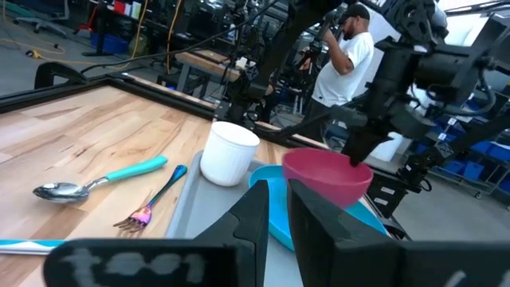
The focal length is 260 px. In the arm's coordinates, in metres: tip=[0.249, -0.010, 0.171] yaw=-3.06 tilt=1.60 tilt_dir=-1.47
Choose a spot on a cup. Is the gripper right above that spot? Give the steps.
Cup: at (233, 143)
Going straight down, the gripper lands: below the image
Error right in the image: about -0.023 m
Error up in the image: about 0.296 m
Image right, in the arm's axes = (cos(yaw), sin(yaw)) = (cos(-3.06), sin(-3.06)) = (-0.997, -0.082)
Image up, in the arm's axes = (-sin(yaw), cos(yaw)) = (0.082, -0.997)
Move = error right * image right + error up * image up = -0.023 * (-0.997, -0.082) + 0.296 * (0.082, -0.997) = (0.047, -0.293) m
Target = tip + move = (0.249, -0.010) + (0.047, -0.293) = (0.296, -0.303) m
Distance to move = sqrt(0.047^2 + (-0.293)^2) = 0.297 m
Lined up (within 0.02 m)? 0.297 >= 0.02, so no
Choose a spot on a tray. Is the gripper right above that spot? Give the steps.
Tray: at (208, 199)
Going straight down, the gripper lands: below the image
Error right in the image: about -0.029 m
Error up in the image: about 0.258 m
Image right, in the arm's axes = (cos(yaw), sin(yaw)) = (cos(-3.06), sin(-3.06)) = (-0.997, -0.082)
Image up, in the arm's axes = (-sin(yaw), cos(yaw)) = (0.082, -0.997)
Move = error right * image right + error up * image up = -0.029 * (-0.997, -0.082) + 0.258 * (0.082, -0.997) = (0.050, -0.255) m
Target = tip + move = (0.249, -0.010) + (0.050, -0.255) = (0.299, -0.265) m
Distance to move = sqrt(0.050^2 + (-0.255)^2) = 0.260 m
Lined up (within 0.02 m)? 0.260 >= 0.02, so no
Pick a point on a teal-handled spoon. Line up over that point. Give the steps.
Teal-handled spoon: at (62, 192)
Going straight down, the gripper lands: below the image
Error right in the image: about -0.186 m
Error up in the image: about 0.158 m
Image right, in the arm's axes = (cos(yaw), sin(yaw)) = (cos(-3.06), sin(-3.06)) = (-0.997, -0.082)
Image up, in the arm's axes = (-sin(yaw), cos(yaw)) = (0.082, -0.997)
Move = error right * image right + error up * image up = -0.186 * (-0.997, -0.082) + 0.158 * (0.082, -0.997) = (0.198, -0.142) m
Target = tip + move = (0.249, -0.010) + (0.198, -0.142) = (0.447, -0.152) m
Distance to move = sqrt(0.198^2 + (-0.142)^2) = 0.244 m
Already lined up (within 0.02 m)? 0.244 >= 0.02, so no
